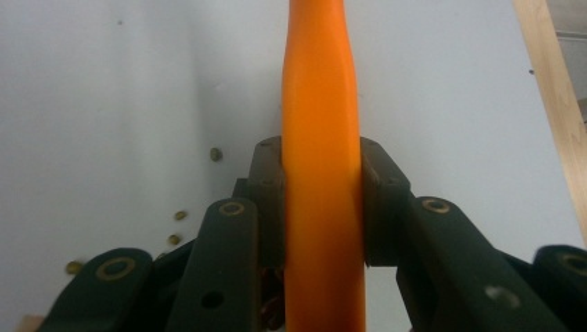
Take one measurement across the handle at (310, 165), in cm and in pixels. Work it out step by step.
Real span ≈ 2.1 cm
Edges: (283, 166), (360, 165)
Apparent span = √((360 - 283)² + (166 - 165)²) = 77 px
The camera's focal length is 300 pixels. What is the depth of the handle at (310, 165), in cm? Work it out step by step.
Distance from the camera = focal length × real span / apparent span = 300 × 2.1 / 77 = 8.2 cm
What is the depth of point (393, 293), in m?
0.159
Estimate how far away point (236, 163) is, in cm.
13.7
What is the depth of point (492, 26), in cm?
23.7
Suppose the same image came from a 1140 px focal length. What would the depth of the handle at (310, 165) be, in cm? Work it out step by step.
Distance from the camera = focal length × real span / apparent span = 1140 × 2.1 / 77 = 31.1 cm
